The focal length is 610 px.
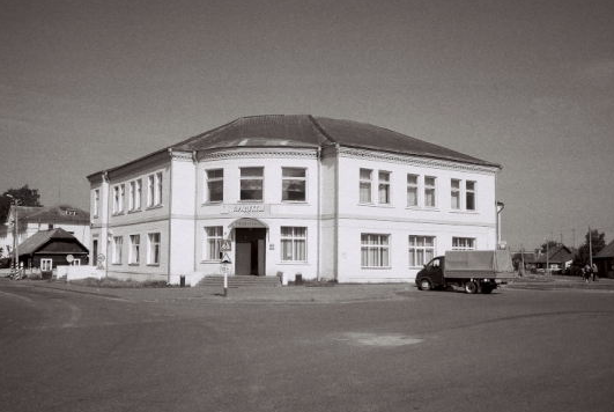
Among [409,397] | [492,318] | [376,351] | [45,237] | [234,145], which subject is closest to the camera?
[409,397]

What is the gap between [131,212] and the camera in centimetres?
4295

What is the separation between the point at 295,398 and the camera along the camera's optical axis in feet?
23.8

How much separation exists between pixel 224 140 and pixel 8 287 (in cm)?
1704

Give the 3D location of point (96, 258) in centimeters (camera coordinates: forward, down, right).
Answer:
(4882, 425, -1699)

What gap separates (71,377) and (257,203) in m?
27.7

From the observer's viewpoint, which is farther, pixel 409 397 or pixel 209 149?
pixel 209 149

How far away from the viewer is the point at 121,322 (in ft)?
53.0

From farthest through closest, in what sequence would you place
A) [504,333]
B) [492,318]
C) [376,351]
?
[492,318], [504,333], [376,351]

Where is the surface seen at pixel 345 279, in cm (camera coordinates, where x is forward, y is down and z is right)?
(3556, 426, 220)

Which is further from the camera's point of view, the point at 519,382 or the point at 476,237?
the point at 476,237

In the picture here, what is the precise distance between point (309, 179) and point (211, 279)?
828 cm

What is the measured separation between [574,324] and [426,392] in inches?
362

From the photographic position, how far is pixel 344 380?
330 inches

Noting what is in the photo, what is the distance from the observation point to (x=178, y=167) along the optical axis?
37.8 meters

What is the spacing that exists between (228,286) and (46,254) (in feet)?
155

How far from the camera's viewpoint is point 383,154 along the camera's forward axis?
37881mm

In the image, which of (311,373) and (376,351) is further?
(376,351)

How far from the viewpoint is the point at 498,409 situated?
6.83m

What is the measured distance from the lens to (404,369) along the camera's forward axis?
9160 mm

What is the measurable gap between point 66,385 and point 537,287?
3421 cm

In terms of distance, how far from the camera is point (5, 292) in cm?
3282

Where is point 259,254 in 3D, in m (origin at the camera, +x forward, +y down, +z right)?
(36.27, 2.85, -2.82)
